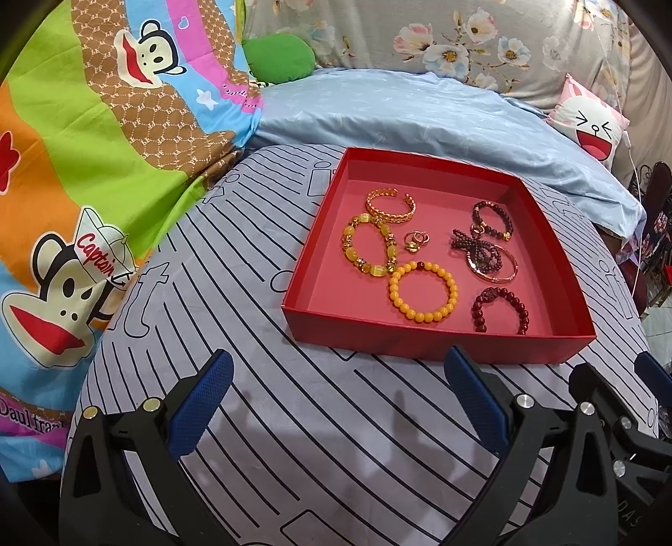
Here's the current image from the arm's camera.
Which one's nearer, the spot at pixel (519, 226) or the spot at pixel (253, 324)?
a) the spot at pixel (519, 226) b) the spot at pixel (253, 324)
b
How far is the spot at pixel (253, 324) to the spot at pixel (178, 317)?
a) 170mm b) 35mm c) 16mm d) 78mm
d
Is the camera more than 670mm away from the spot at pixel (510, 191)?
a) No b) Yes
a
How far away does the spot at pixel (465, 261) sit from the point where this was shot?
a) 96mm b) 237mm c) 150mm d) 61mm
b
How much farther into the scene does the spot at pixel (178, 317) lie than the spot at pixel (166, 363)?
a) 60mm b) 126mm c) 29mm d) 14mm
c
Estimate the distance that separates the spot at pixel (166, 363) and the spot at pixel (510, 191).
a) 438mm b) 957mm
a
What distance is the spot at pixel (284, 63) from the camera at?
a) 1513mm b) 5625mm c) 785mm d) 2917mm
c
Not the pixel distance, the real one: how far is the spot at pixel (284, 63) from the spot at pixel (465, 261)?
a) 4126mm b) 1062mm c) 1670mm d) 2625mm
b
